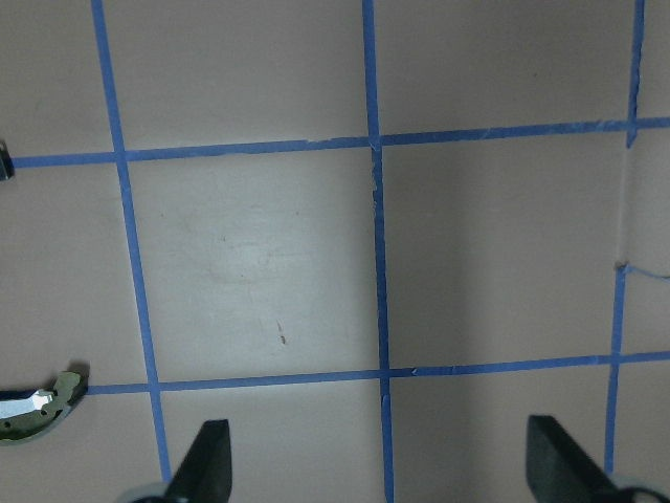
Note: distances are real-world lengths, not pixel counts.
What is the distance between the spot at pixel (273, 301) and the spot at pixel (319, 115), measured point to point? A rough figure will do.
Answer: The Euclidean distance from the spot at pixel (273, 301) to the spot at pixel (319, 115) measures 186 millimeters.
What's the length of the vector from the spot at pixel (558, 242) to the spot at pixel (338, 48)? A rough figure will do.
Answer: The distance separating the spot at pixel (558, 242) and the spot at pixel (338, 48) is roughly 280 millimeters.
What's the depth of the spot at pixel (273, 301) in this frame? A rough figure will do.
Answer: Relative to the camera, the spot at pixel (273, 301) sits at a depth of 487 millimeters.
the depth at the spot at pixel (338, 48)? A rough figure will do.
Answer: From the lens, the spot at pixel (338, 48) is about 437 millimeters away.
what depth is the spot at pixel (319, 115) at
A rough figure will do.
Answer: Relative to the camera, the spot at pixel (319, 115) sits at a depth of 449 millimeters.
